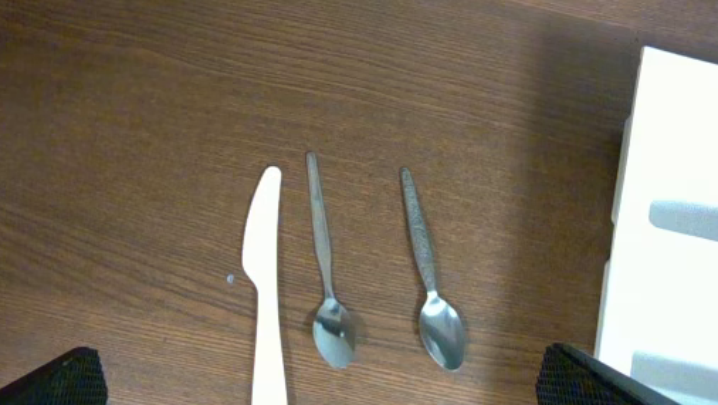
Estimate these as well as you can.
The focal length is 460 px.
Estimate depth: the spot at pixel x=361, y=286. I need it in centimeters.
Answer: About 30.3 centimeters.
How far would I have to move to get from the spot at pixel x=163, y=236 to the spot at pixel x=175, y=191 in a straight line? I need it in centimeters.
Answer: Close to 3.1 centimeters.
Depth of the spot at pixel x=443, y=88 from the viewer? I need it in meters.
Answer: 0.339 meters or so.
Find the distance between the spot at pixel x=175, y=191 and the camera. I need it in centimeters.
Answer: Looks like 30.1 centimeters.
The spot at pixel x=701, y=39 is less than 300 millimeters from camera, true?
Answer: No.
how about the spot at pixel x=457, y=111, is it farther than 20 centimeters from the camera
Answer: Yes.
